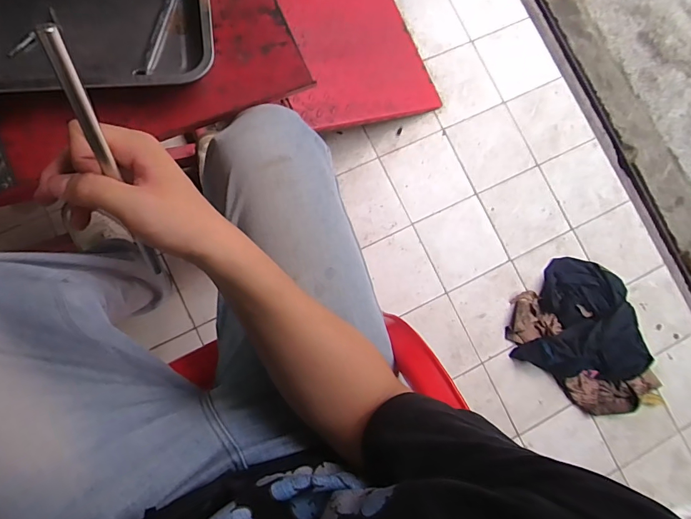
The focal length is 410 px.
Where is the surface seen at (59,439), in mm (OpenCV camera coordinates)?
(-289, 182, 412)

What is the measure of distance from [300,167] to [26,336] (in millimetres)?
351

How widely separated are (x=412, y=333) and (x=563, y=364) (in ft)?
2.394

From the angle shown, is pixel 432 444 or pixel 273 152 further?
pixel 273 152

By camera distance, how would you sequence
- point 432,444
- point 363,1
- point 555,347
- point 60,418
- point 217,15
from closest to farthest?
point 432,444
point 60,418
point 217,15
point 555,347
point 363,1

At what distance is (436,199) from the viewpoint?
3.627ft

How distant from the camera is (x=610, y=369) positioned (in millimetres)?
1042

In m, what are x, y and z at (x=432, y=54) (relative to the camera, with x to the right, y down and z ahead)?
(0.250, -0.588, 1.169)

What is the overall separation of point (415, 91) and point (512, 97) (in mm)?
301

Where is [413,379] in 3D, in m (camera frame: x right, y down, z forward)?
(0.079, 0.139, 0.472)

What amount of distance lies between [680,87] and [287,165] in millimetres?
1571

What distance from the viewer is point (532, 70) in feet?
3.918

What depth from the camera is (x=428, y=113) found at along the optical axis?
1.139m

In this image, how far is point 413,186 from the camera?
43.38 inches

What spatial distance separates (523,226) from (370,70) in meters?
0.587

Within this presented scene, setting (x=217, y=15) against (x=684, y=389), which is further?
(x=684, y=389)

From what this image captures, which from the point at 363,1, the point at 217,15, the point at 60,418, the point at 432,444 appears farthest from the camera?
the point at 363,1

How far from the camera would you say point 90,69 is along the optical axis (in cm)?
52.3

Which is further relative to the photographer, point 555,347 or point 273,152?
point 555,347

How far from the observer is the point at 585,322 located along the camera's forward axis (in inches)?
41.02

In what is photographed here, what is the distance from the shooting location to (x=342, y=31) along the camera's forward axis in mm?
1041

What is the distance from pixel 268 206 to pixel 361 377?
20.3cm

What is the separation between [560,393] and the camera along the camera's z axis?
1066mm
